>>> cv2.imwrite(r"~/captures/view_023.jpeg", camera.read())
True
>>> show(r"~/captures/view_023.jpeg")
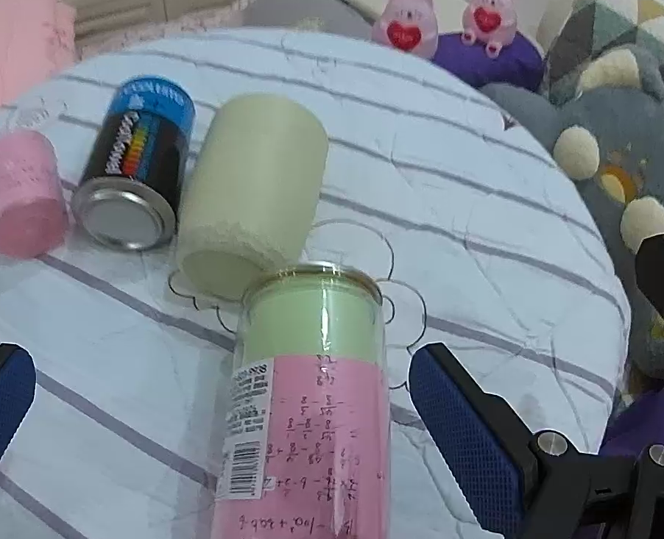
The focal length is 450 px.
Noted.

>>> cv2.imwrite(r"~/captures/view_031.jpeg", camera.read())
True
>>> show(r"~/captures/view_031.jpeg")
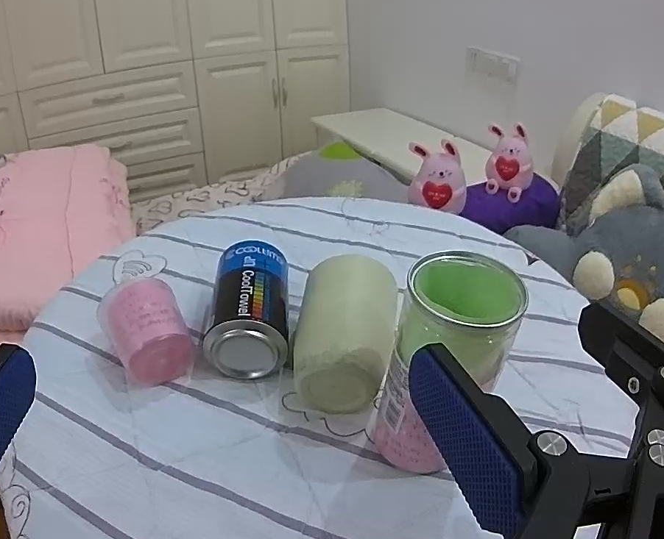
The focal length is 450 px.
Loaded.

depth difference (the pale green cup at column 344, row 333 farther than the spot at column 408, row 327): 2.8 inches
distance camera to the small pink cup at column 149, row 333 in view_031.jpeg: 12.2 inches
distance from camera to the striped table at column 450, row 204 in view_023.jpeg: 12.4 inches
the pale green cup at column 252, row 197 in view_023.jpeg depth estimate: 8.7 inches
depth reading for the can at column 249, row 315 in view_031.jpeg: 12.5 inches
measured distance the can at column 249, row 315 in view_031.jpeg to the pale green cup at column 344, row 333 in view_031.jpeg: 2.7 inches
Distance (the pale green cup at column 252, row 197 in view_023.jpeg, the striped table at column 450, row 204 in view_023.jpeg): 6.2 inches
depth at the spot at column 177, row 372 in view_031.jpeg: 13.2 inches
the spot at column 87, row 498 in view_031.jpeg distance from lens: 9.2 inches
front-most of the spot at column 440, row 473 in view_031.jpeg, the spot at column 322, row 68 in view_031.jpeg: The spot at column 440, row 473 in view_031.jpeg
